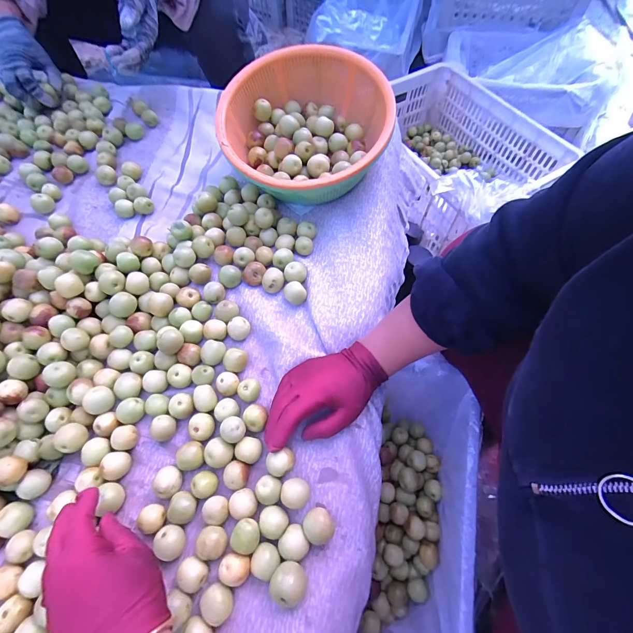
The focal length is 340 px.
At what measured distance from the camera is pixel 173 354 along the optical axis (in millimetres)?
423

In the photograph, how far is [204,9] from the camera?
0.641 meters

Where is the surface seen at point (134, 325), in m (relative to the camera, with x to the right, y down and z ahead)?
(-0.244, 0.011, 0.451)

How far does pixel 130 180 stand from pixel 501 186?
70.0 cm

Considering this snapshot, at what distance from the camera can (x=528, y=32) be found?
134.5cm

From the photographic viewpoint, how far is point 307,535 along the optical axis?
0.333 meters

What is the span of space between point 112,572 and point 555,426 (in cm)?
32.5

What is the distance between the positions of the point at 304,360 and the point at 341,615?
25.5 centimetres

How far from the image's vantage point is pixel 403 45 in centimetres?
114.9

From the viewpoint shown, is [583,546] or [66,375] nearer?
[583,546]

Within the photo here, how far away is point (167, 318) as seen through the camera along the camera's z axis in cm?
45.1

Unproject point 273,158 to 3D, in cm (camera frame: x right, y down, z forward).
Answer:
(-7.1, -26.0, 55.6)

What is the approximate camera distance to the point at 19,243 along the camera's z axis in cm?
51.9

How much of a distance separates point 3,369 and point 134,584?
319 mm

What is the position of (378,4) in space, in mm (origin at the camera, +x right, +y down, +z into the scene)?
(197, -985, 1063)

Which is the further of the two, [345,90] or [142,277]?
[345,90]

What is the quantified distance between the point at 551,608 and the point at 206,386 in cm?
35.5

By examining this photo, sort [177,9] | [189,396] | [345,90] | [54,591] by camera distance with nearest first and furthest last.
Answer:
1. [54,591]
2. [189,396]
3. [345,90]
4. [177,9]

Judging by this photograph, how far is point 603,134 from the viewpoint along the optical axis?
5.582 feet

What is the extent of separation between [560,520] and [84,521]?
0.357 m

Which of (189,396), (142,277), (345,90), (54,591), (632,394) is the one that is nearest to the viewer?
(632,394)

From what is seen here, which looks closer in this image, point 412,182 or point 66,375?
point 66,375

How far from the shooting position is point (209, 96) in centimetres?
65.5
